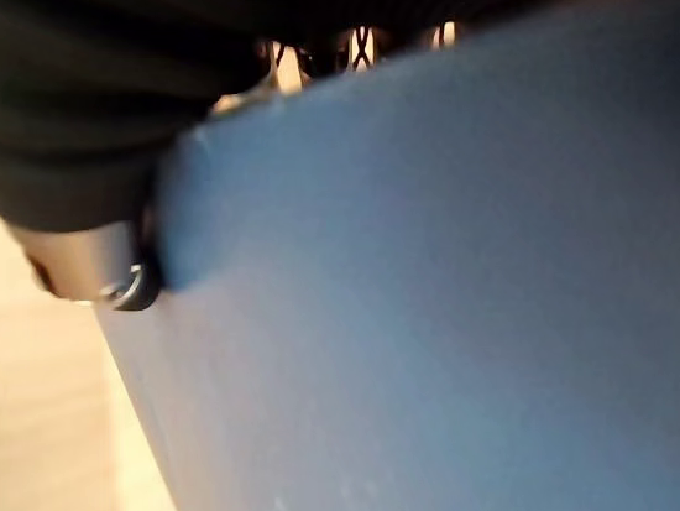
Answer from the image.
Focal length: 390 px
(1) camera to the point at (50, 85) distance pls
Solution: roughly 5.7 centimetres
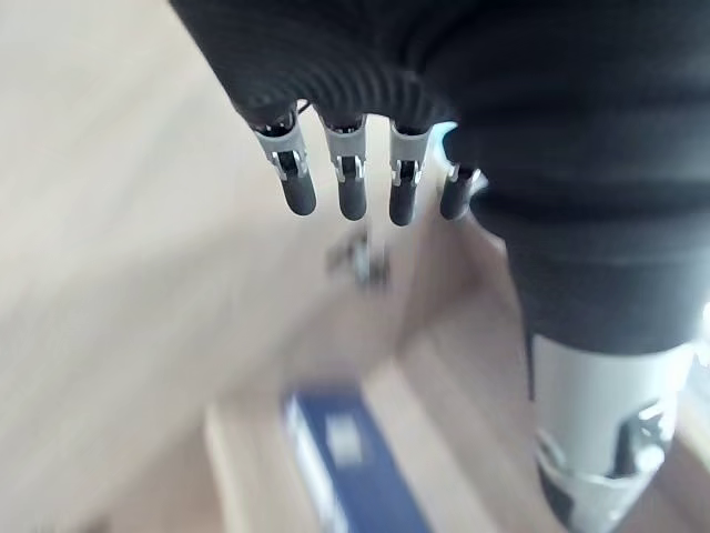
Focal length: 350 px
(2) camera to the point at (372, 57) distance pls
Solution: roughly 6.4 centimetres
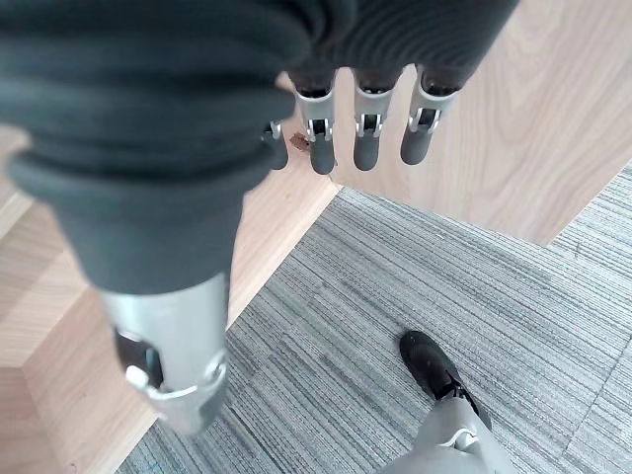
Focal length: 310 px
(3) camera to the point at (148, 379) distance pls
Solution: roughly 8.3 centimetres
